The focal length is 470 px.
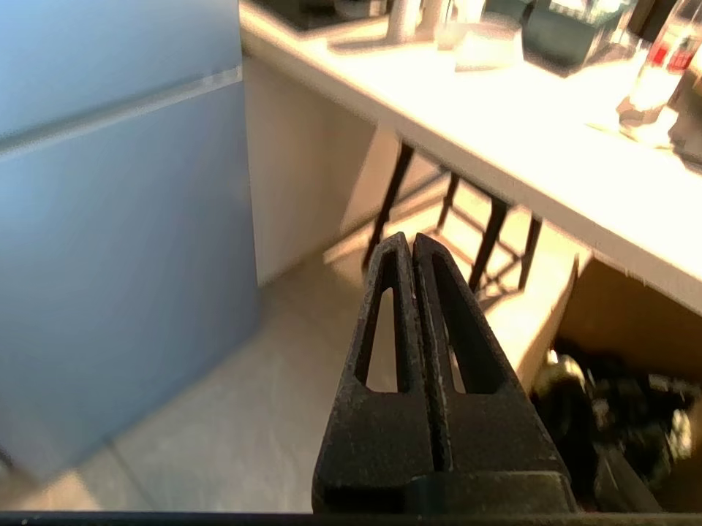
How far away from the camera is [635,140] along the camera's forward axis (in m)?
0.661

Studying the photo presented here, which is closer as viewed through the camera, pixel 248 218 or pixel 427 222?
pixel 248 218

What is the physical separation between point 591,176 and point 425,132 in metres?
0.222

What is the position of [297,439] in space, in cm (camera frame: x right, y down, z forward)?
(-13.3, 43.2, 115.0)

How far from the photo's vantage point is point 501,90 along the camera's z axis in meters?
0.725

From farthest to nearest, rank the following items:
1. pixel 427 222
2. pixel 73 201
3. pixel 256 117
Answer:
pixel 427 222, pixel 256 117, pixel 73 201

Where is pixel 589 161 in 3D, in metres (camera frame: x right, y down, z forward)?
(0.316, -0.136, 0.613)

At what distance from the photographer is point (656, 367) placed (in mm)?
1131

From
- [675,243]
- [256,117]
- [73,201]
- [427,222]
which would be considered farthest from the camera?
[427,222]

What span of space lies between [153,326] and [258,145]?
445 mm

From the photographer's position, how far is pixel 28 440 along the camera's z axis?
0.926 m

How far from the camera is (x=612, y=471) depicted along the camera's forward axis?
100.7 cm

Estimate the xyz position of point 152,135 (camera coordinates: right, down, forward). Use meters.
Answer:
(-0.311, -0.199, 0.747)

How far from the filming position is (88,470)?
108.4 cm

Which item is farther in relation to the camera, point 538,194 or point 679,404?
point 679,404

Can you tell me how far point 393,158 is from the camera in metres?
1.490

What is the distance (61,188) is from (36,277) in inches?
6.11

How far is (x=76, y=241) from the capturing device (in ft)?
2.476

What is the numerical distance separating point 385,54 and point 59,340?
745 millimetres

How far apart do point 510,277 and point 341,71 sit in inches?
42.25

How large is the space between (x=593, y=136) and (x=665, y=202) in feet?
0.479

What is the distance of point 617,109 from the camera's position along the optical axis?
717 millimetres

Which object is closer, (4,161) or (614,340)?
(4,161)
